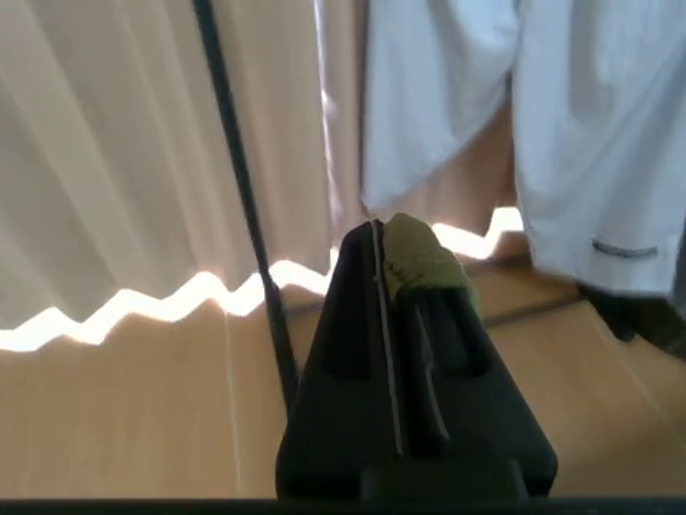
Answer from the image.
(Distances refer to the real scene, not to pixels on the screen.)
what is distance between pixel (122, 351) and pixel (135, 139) I'd say 54.1 centimeters.
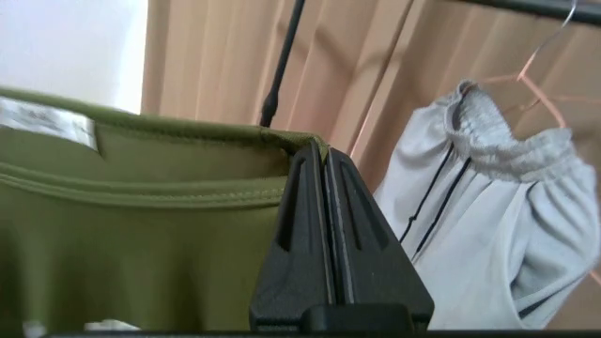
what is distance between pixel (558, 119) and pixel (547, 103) I'd say 3.1 centimeters.
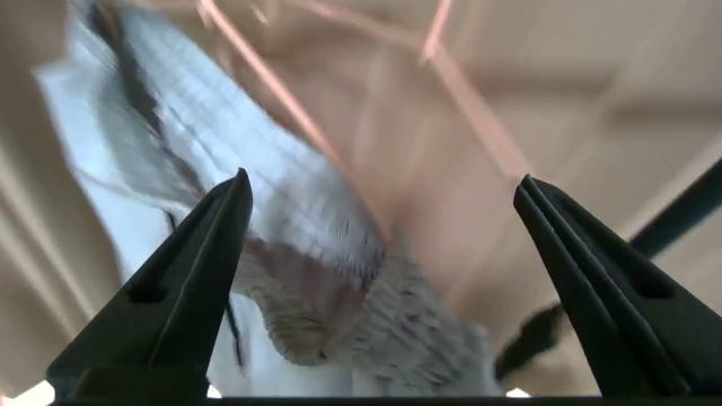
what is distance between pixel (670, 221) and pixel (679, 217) I'd say 0.5 centimeters.
